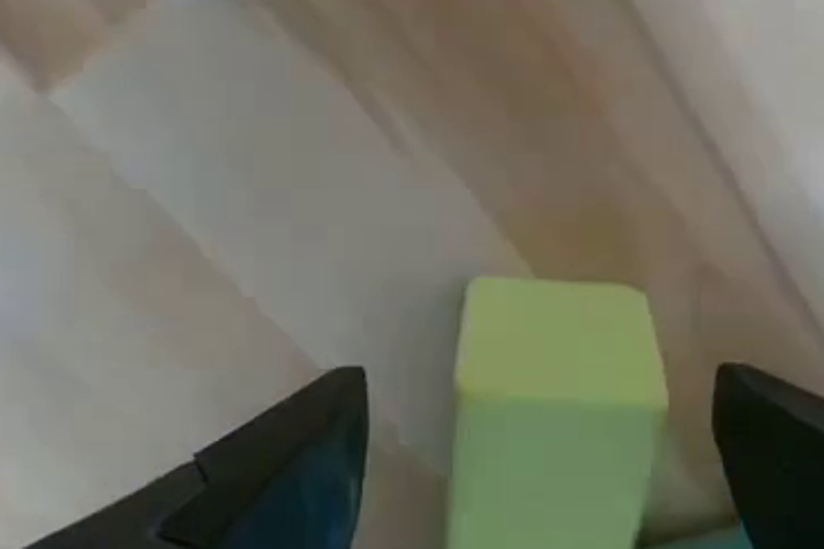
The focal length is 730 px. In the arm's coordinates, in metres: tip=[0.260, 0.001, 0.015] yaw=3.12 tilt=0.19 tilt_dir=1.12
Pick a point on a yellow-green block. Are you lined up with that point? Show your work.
Yellow-green block: at (557, 455)
Going straight down, the gripper lands at: (549, 396)
Gap right in the picture ≈ 0.001 m
Gap up in the picture ≈ 0.000 m
Picture right, in the arm's axes = (cos(yaw), sin(yaw)) = (cos(3.12), sin(3.12)) = (-1.000, 0.022)
Picture up, in the arm's axes = (-sin(yaw), cos(yaw)) = (-0.022, -1.000)
Move = gap right × picture right + gap up × picture up = 0.001 × (-1.000, 0.022) + 0.000 × (-0.022, -1.000) = (-0.001, 0.000) m
New position = tip + move = (0.260, 0.001) + (-0.001, 0.000) = (0.259, 0.001) m
Length of the move = √((-0.001)² + 0.000²) = 0.001 m
Lined up (within 0.02 m)? 0.001 < 0.02, so yes
